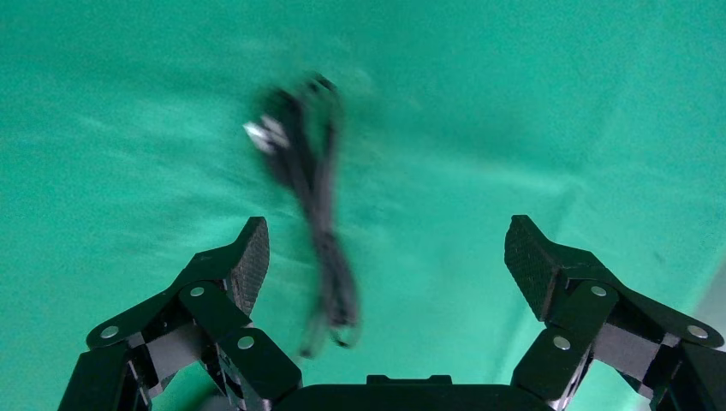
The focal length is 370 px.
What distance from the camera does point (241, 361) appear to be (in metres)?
0.08

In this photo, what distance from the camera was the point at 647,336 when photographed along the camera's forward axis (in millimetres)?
92

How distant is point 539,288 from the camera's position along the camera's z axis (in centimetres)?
12.1

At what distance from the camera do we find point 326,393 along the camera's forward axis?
0.07 m

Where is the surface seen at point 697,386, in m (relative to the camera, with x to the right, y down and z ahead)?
(0.069, 0.037, 0.077)

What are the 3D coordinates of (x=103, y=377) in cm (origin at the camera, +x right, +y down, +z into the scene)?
(-5.3, 3.4, 7.5)

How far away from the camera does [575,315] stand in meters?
0.09

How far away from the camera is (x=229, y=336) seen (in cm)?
8.4

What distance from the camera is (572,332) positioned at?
8.4 centimetres

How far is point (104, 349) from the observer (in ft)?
0.27

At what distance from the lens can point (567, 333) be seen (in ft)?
0.28

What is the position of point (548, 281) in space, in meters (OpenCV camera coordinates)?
(0.057, 0.022, 0.115)
